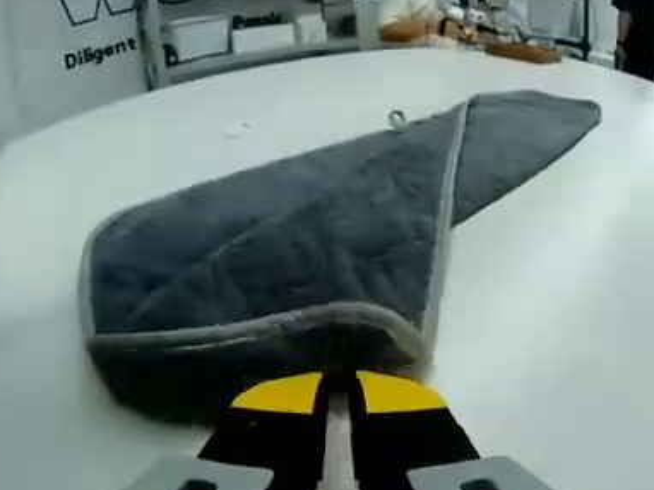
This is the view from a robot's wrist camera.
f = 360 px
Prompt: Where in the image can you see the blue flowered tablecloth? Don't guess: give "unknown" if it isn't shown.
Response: unknown

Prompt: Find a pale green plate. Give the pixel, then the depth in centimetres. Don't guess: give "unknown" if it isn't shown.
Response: unknown

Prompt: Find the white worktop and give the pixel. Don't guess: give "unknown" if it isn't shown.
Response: (603,317)

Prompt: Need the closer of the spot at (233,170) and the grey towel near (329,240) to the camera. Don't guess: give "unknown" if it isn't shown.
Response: The grey towel near (329,240)

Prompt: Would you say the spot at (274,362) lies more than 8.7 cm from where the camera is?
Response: Yes

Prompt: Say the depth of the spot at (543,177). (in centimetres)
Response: About 29.6 cm

